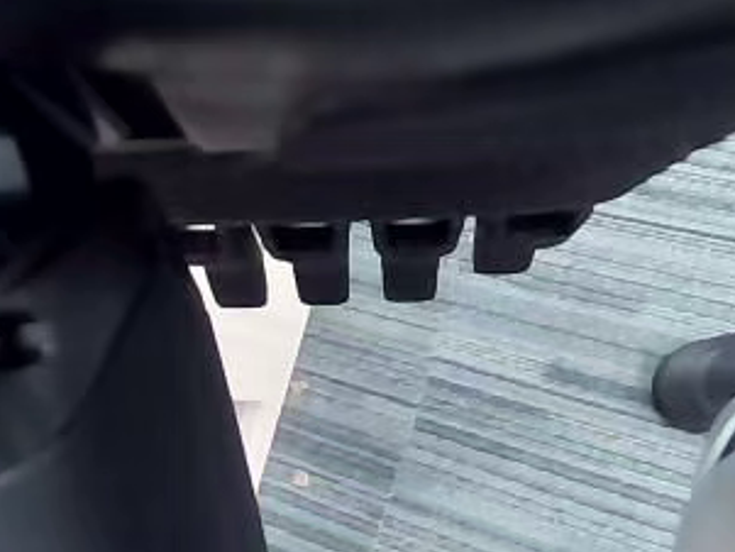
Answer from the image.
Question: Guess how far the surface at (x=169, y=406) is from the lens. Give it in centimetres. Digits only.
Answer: 6.5

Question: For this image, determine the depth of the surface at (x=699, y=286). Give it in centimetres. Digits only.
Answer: 55.7

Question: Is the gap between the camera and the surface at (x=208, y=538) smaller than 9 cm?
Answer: yes

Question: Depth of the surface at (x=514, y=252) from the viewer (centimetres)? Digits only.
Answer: 10.7

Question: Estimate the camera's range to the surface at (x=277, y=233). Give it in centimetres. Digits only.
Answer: 9.7

